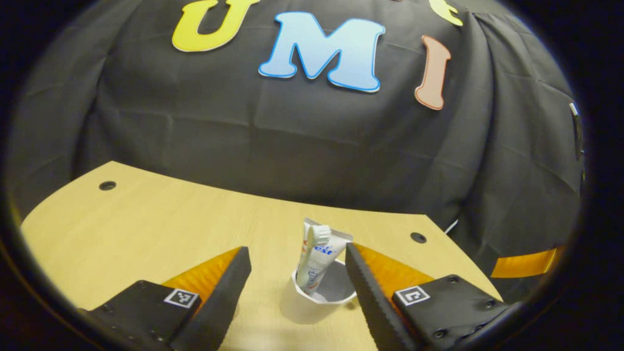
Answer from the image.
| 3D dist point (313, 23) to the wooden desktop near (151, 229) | 0.839 m |
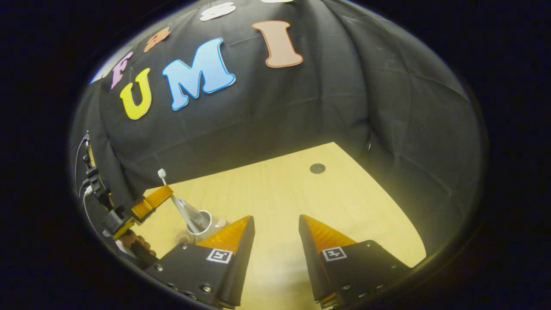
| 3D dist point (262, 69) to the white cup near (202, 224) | 0.601 m |
